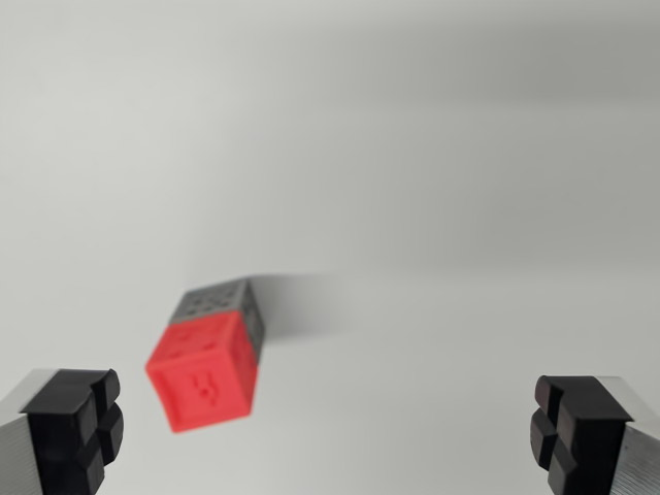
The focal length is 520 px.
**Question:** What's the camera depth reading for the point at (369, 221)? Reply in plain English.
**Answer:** The depth of the point at (369, 221) is 41.4 centimetres.

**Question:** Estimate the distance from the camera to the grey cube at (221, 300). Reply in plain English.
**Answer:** The range from the camera to the grey cube at (221, 300) is 40.2 centimetres.

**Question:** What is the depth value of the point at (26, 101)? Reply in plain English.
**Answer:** From where the picture was taken, the point at (26, 101) is about 37.5 centimetres away.

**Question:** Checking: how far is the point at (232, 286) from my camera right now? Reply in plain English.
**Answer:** Measured from the camera, the point at (232, 286) is 42.2 centimetres away.

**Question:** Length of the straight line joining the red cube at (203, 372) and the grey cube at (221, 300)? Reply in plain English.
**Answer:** The direct distance between the red cube at (203, 372) and the grey cube at (221, 300) works out to 7.8 centimetres.

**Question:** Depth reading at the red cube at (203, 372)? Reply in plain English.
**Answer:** The depth at the red cube at (203, 372) is 33.5 centimetres.

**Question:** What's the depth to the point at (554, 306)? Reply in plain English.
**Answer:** The camera is separated from the point at (554, 306) by 44.6 centimetres.

